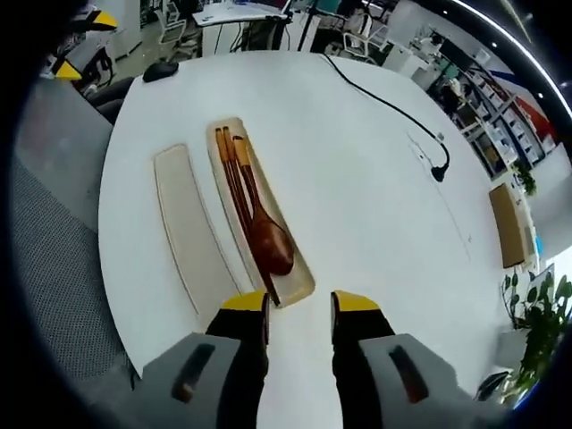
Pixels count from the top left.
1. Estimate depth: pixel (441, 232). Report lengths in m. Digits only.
0.263
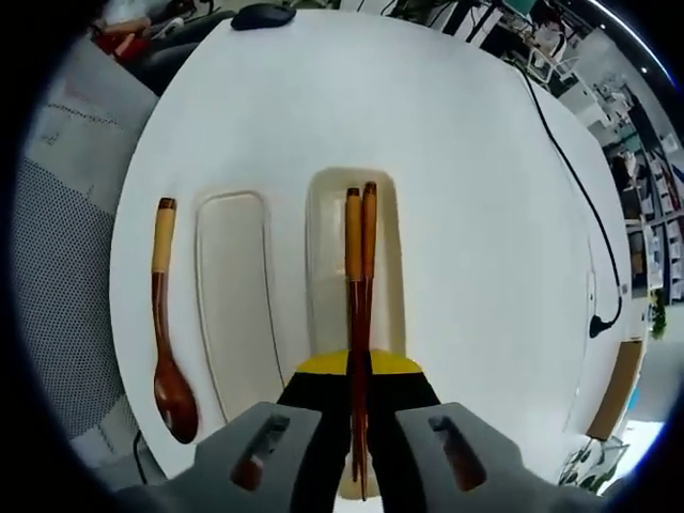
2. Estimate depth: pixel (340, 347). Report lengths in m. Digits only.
0.127
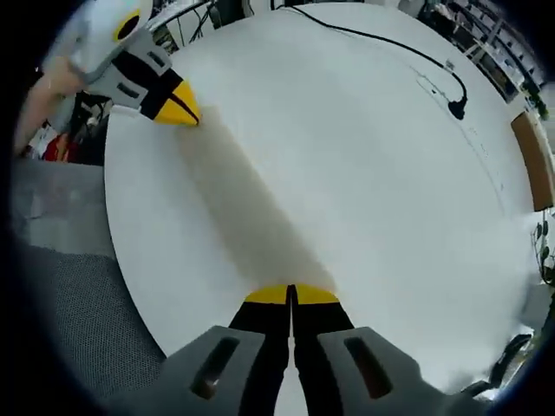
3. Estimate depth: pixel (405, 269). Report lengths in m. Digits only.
0.151
